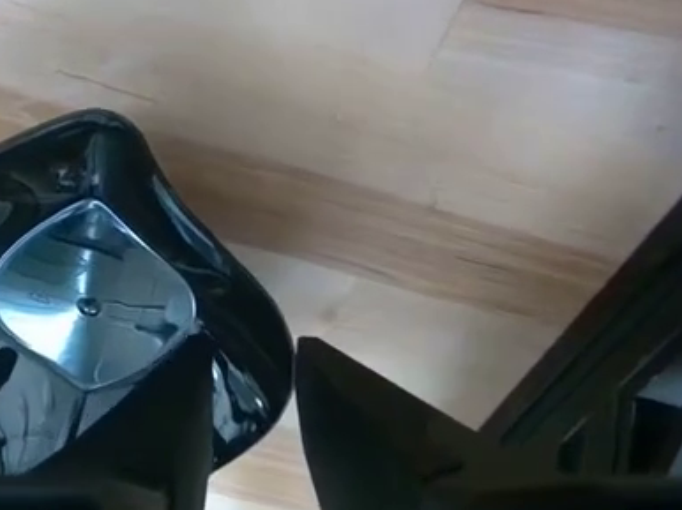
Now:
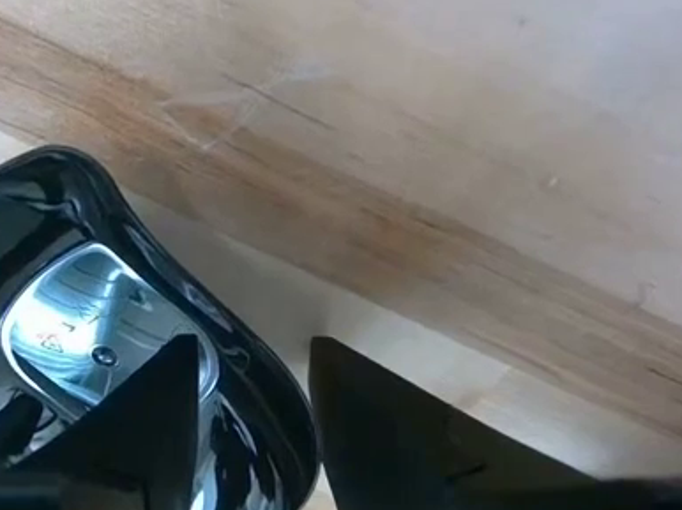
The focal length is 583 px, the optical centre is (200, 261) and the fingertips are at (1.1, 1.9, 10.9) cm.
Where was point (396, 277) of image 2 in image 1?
[246, 217]
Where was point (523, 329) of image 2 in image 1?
[356, 242]
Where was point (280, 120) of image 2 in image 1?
[115, 102]
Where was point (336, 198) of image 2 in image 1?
[179, 159]
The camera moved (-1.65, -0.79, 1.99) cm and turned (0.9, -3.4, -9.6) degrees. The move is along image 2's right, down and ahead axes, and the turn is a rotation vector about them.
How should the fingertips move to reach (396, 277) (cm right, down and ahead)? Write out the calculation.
Same point in image 1: (246, 217)
Lens distortion: small
Corrected for the turn = (246, 217) rotated by (-0.9, 3.4, 9.6) degrees = (287, 237)
Disparity in x = 287 − 396 = -109 px
Pixels from centre = 287 − 200 = 87 px
Depth = (focal length × move right − pixels from centre × move ahead) ÷ disparity = (583 × (-1.65) − 87 × 1.99) ÷ (-109) = (-961.95 − 173.13) ÷ (-109) = -1135.08 ÷ (-109) = 10.4 cm
Right of the camera = (x − centre x) × depth ÷ focal length = (396 − 200) × 10.4 ÷ 583 = 3.5 cm
Down from the camera = (y − centre y) × depth ÷ focal length = (277 − 261) × 10.4 ÷ 583 = 0.3 cm
From the fingertips = (right, down, depth) − fingertips = (3.5, 0.3, 10.4) − (1.1, 1.9, 10.9) = (2.4, -1.6, -0.5) cm
Would the fingertips close on that exact spot? maybe
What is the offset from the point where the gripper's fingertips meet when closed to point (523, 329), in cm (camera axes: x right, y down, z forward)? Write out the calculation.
Same point in image 1: (356, 242)
Lens distortion: small
Corrected for the turn = (356, 242) rotated by (-0.9, 3.4, 9.6) degrees = (394, 281)
Disparity in x = 394 − 523 = -129 px
Pixels from centre = 394 − 200 = 194 px
Depth = (focal length × move right − pixels from centre × move ahead) ÷ disparity = (583 × (-1.65) − 194 × 1.99) ÷ (-129) = (-961.95 − 386.06) ÷ (-129) = -1348.01 ÷ (-129) = 10.4 cm
Right of the camera = (x − centre x) × depth ÷ focal length = (523 − 200) × 10.4 ÷ 583 = 5.8 cm
Down from the camera = (y − centre y) × depth ÷ focal length = (329 − 261) × 10.4 ÷ 583 = 1.2 cm
From the fingertips = (right, down, depth) − fingertips = (5.8, 1.2, 10.4) − (1.1, 1.9, 10.9) = (4.7, -0.7, -0.5) cm
Would the fingertips close on that exact spot? maybe
